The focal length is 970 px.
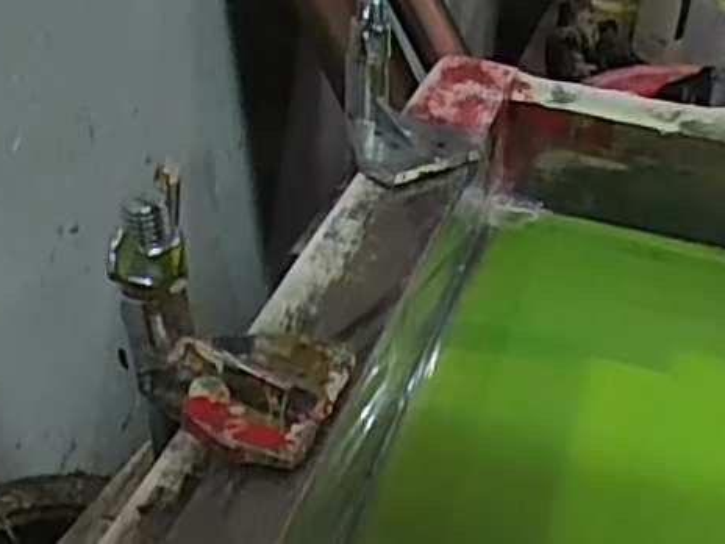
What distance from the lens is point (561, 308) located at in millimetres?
306

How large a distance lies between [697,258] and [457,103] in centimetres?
10.0

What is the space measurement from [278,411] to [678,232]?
0.203 meters

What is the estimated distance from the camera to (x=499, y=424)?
0.260 m

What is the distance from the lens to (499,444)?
0.831ft

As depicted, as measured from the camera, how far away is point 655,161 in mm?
332

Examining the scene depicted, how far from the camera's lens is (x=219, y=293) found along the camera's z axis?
54.1cm

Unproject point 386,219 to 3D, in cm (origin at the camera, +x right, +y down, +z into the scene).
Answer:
(0.7, -1.4, 26.6)

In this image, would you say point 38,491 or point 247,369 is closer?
point 247,369

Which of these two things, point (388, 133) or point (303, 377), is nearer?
point (303, 377)

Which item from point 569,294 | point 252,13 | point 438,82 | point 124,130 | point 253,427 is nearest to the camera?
point 253,427

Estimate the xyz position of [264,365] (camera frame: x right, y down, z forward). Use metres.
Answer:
(-0.021, 0.020, 0.205)

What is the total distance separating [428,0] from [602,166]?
22.8 cm

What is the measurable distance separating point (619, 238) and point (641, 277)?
0.83 inches

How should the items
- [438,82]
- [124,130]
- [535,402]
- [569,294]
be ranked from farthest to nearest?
1. [124,130]
2. [438,82]
3. [569,294]
4. [535,402]

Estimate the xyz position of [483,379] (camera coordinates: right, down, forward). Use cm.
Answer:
(3.5, 3.1, 27.6)

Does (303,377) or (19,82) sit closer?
(303,377)

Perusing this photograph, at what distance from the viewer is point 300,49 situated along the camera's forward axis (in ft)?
1.543

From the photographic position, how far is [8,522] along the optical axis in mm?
329

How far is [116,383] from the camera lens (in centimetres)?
44.3

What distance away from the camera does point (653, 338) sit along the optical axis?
11.72 inches

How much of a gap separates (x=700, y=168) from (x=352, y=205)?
0.134 m
